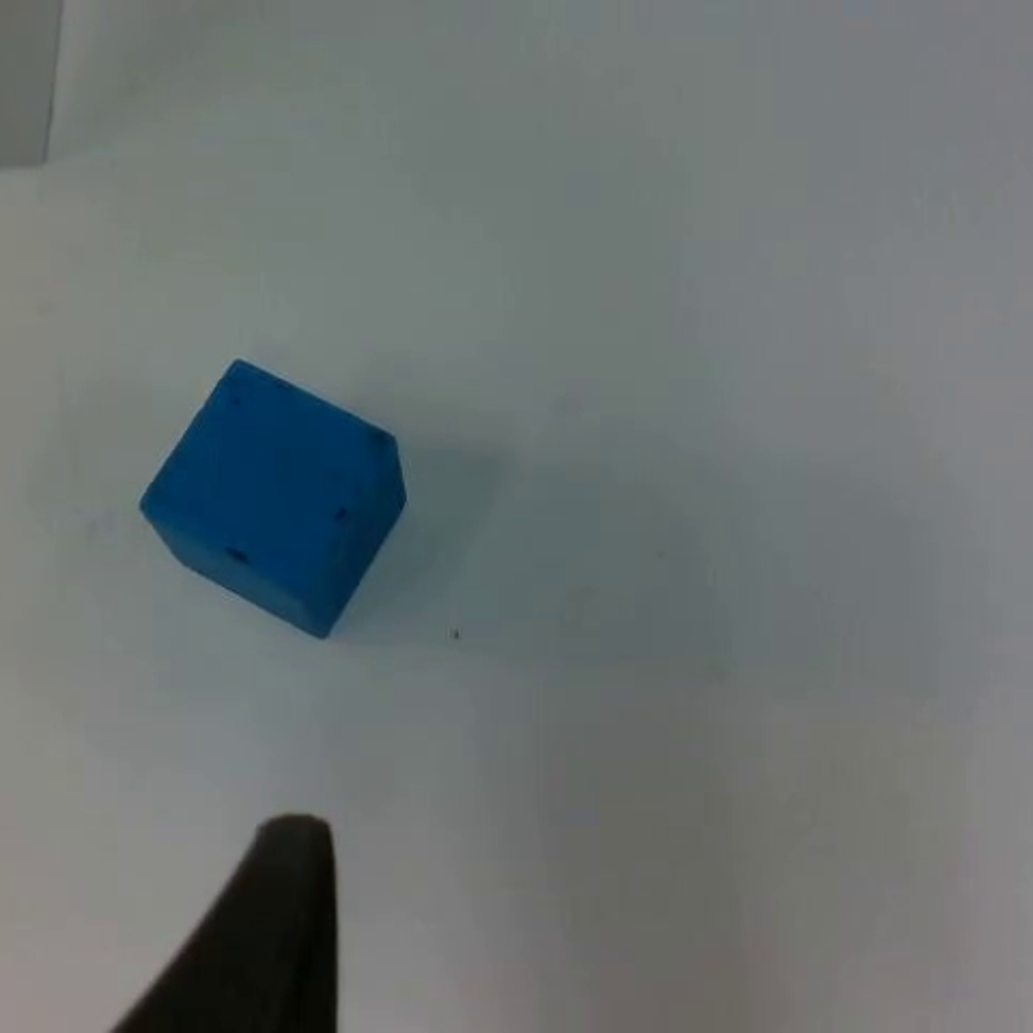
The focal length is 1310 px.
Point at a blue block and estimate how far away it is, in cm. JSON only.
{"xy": [276, 528], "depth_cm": 33.0}
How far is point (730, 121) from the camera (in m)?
0.420
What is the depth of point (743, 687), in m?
0.358
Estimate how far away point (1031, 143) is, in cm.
40.9
